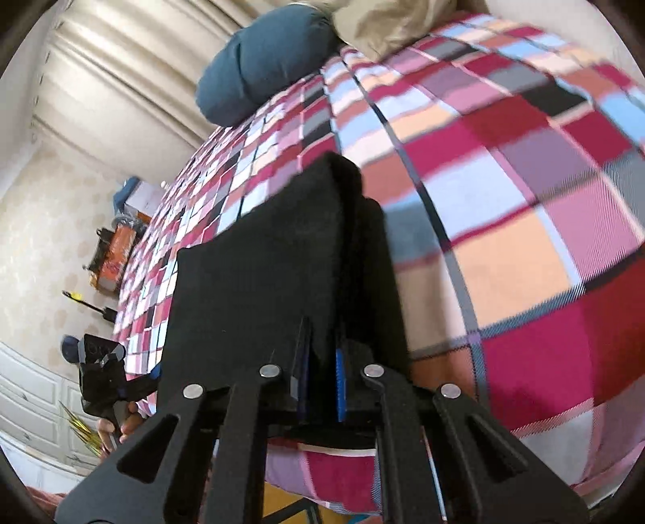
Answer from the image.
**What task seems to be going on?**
Folding or moving a black cloth

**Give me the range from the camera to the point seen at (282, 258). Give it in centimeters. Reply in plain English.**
The distance from the camera to the point seen at (282, 258) comes out to 20.1 centimeters.

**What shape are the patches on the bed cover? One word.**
Rectangular

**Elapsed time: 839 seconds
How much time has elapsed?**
839 seconds

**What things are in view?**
A bed with a plaid cover, pillows, a folded black cloth, curtains, a cabinet and black grippers are in view.

